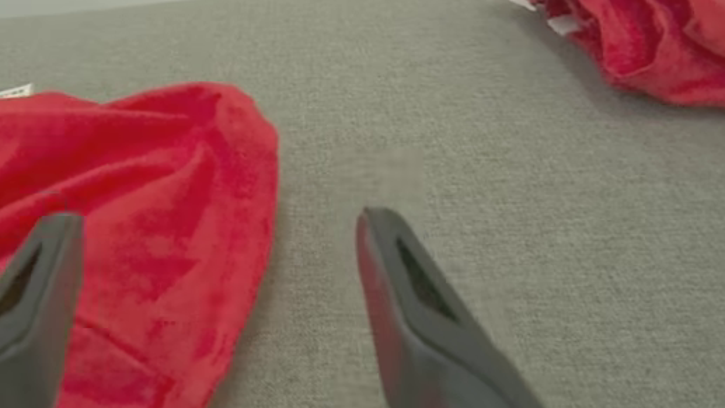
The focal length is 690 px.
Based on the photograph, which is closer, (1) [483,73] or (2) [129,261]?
(2) [129,261]

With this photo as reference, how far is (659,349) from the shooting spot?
21.3cm

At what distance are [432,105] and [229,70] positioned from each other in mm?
102

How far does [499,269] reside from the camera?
23.2 cm

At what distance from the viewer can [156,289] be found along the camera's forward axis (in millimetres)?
207

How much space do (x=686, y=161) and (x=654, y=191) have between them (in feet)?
0.082

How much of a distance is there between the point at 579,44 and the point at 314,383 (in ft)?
0.776

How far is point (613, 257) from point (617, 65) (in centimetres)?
9.2

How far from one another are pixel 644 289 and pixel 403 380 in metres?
0.162

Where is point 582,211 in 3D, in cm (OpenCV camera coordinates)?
(7.5, 0.2, 25.5)

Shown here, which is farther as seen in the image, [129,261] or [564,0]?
[564,0]

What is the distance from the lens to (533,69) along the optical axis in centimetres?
33.7

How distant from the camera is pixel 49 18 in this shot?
40.8 cm

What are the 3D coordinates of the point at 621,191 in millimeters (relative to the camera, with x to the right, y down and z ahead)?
(91, -5, 265)

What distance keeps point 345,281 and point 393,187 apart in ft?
0.164

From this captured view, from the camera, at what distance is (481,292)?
0.736ft

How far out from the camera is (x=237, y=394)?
7.66 inches

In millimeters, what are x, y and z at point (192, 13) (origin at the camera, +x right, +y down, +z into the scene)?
(-103, -117, 408)

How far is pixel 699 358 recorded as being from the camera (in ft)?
0.694

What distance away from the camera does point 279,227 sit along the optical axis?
243mm

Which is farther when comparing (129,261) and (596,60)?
(596,60)
